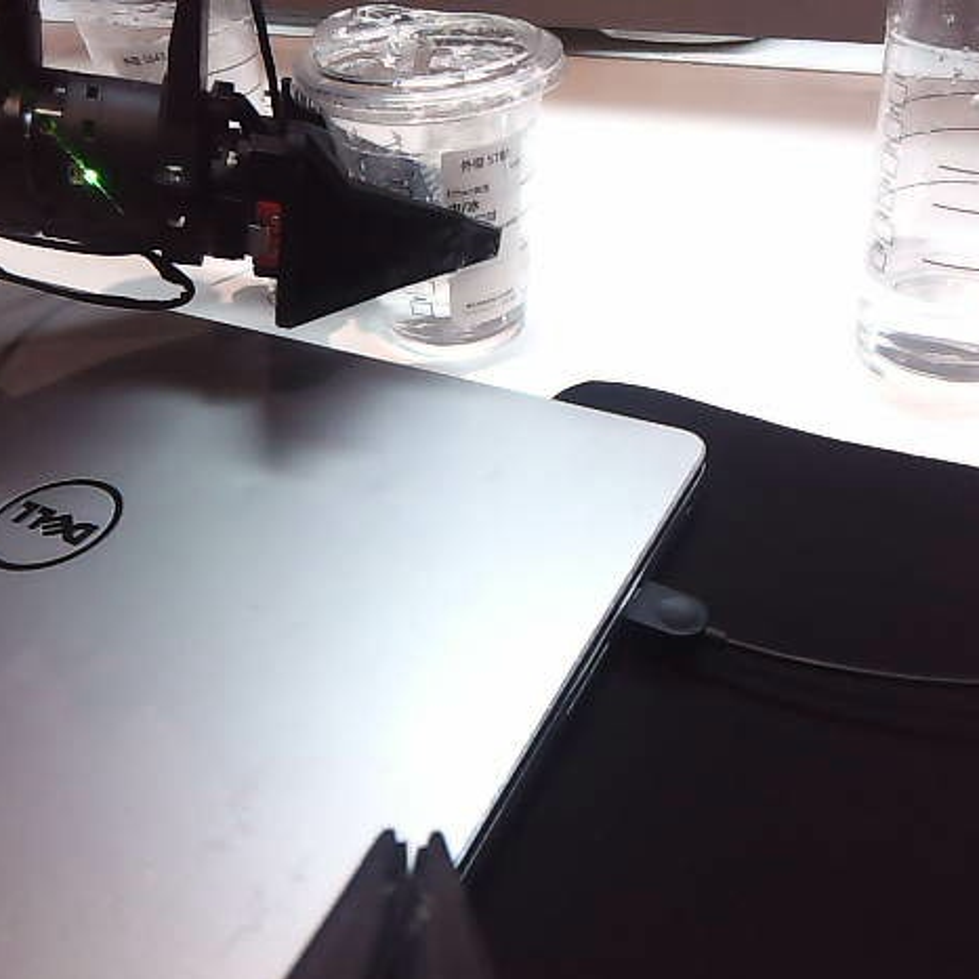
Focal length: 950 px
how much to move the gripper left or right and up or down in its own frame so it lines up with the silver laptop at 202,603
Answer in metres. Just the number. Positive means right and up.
[-0.072, -0.069]

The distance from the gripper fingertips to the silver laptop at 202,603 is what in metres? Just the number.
0.165

